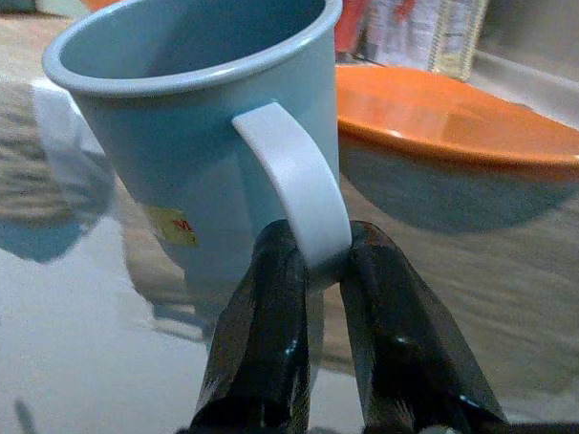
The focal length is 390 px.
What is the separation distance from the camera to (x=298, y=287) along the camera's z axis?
7.1 cm

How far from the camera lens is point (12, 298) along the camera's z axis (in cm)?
34.4

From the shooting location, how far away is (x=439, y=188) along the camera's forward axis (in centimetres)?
20.6

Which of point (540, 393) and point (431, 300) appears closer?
point (431, 300)

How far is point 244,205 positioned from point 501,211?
0.16 metres

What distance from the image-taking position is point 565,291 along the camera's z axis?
0.23 meters

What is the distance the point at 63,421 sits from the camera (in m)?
0.45

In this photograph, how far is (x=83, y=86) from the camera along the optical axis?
3.39 inches

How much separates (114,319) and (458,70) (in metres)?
0.49

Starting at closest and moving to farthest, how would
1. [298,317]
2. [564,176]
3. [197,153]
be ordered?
[298,317]
[197,153]
[564,176]

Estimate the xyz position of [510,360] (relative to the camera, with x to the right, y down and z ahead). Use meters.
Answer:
(0.157, 0.102, 0.273)

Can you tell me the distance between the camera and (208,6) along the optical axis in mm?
143

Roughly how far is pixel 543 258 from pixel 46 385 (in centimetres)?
47.1

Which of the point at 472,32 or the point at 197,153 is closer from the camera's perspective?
the point at 197,153

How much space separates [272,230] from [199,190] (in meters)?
0.03

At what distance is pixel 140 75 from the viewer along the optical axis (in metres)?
0.14

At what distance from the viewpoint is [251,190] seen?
0.345ft

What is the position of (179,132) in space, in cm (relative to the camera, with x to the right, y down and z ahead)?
(-2.6, -2.0, 9.0)

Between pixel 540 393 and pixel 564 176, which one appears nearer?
pixel 564 176

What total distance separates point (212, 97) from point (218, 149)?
0.048 ft

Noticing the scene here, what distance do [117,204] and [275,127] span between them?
0.692 feet

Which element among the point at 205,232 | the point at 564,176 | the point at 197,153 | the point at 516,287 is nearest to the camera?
the point at 197,153

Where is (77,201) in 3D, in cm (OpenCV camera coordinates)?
(-14.3, -1.1, 26.2)
